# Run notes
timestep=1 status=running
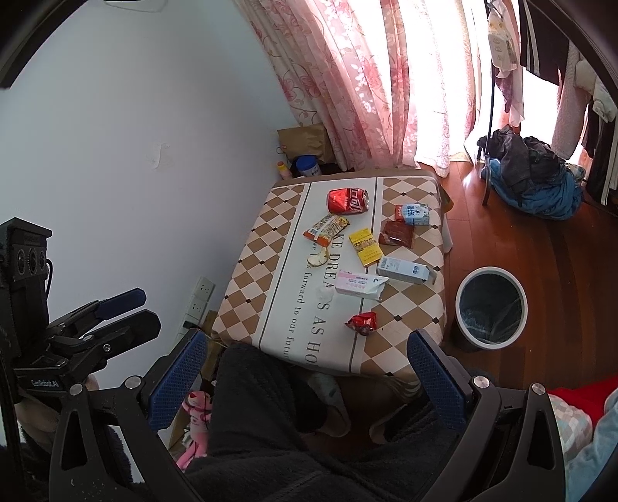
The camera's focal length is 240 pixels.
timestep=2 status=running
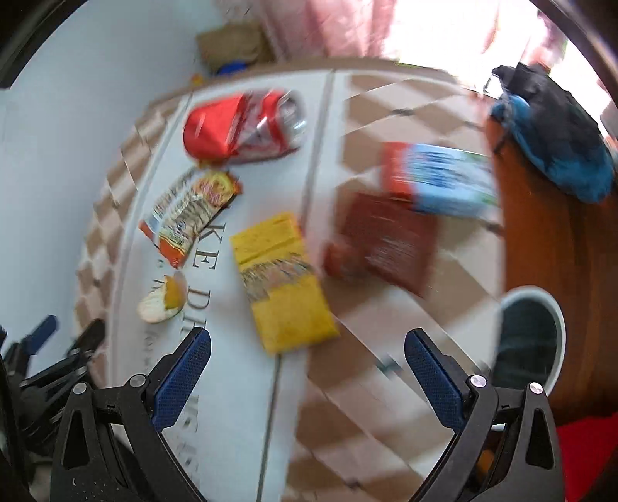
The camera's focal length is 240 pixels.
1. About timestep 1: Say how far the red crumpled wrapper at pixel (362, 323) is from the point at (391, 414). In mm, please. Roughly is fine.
468
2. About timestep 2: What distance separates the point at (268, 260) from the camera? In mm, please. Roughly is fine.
182
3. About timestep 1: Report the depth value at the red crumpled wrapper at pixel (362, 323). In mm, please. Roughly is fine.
459
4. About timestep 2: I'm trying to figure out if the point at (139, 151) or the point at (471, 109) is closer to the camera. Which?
point at (471, 109)
